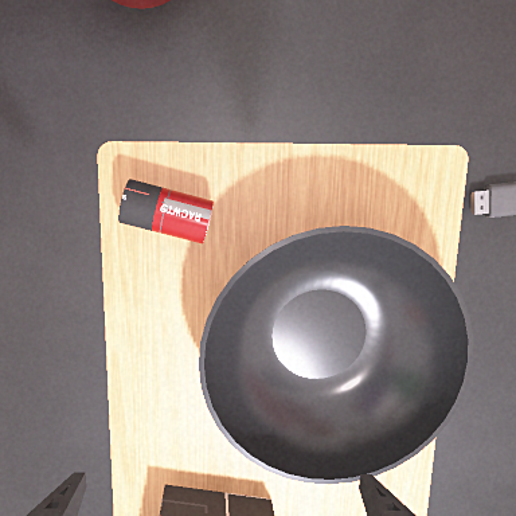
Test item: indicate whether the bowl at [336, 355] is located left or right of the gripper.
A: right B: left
A: right
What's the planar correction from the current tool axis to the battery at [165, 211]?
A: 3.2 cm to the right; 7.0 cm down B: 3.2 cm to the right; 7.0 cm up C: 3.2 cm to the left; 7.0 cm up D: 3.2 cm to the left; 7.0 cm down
C: 3.2 cm to the left; 7.0 cm up
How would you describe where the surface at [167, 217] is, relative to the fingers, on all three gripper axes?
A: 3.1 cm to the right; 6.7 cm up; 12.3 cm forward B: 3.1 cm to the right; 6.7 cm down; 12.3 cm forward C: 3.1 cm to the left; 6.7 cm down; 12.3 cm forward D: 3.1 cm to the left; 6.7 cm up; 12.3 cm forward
D: 3.1 cm to the left; 6.7 cm up; 12.3 cm forward
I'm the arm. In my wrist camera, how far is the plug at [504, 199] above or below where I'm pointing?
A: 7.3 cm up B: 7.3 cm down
A: 7.3 cm up
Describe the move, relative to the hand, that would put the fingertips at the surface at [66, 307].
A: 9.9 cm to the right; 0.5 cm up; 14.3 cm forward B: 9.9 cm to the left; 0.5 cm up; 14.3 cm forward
B: 9.9 cm to the left; 0.5 cm up; 14.3 cm forward
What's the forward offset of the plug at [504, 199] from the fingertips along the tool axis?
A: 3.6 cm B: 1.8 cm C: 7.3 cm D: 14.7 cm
D: 14.7 cm
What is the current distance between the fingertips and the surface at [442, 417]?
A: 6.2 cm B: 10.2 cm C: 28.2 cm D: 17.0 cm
D: 17.0 cm
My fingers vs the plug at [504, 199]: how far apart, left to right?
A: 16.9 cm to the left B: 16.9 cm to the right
B: 16.9 cm to the right
